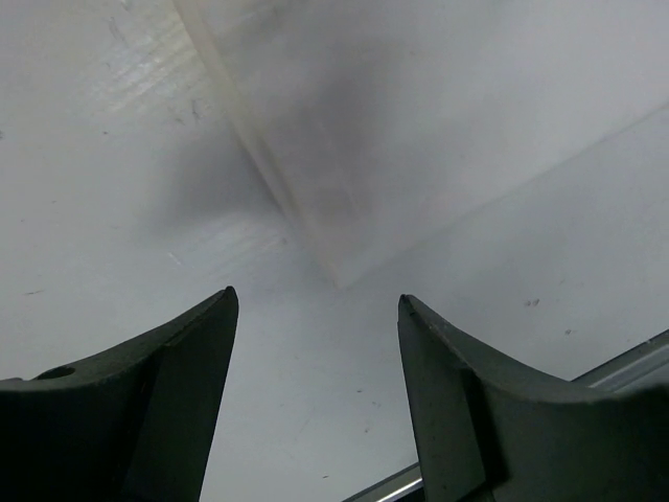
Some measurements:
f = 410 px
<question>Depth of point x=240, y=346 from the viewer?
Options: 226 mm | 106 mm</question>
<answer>226 mm</answer>
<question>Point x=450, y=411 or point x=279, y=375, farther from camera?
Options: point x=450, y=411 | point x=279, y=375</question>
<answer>point x=279, y=375</answer>
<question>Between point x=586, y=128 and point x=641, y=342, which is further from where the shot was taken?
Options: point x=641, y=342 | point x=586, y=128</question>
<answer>point x=641, y=342</answer>
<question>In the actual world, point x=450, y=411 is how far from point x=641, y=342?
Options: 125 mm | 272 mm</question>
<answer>272 mm</answer>
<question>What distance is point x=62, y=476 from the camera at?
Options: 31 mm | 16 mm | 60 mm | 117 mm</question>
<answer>60 mm</answer>
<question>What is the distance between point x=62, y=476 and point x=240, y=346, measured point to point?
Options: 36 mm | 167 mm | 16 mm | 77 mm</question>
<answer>167 mm</answer>
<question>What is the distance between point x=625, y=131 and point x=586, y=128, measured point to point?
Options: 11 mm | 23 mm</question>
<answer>23 mm</answer>
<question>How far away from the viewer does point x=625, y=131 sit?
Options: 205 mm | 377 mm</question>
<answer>205 mm</answer>
